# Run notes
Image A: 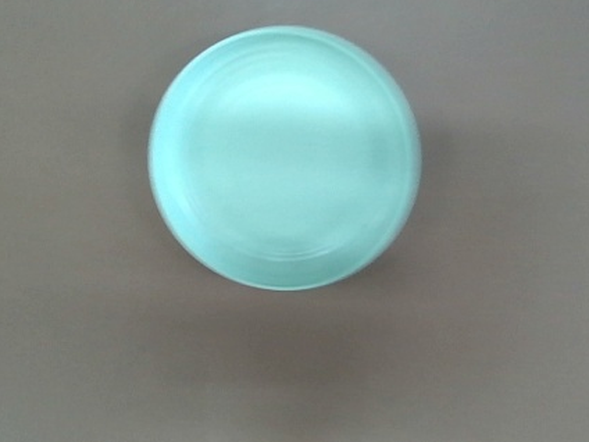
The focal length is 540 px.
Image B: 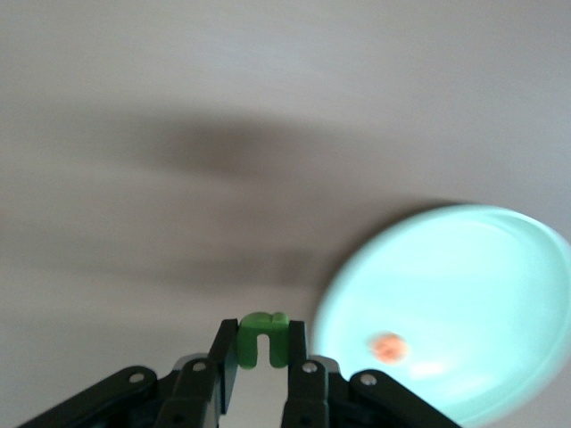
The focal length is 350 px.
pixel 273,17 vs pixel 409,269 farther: Pixel 409,269
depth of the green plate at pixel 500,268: 0.26 metres
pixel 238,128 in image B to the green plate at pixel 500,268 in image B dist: 0.22 metres
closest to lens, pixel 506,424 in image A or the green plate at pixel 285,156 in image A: The green plate at pixel 285,156 in image A
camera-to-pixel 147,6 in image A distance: 0.40 metres
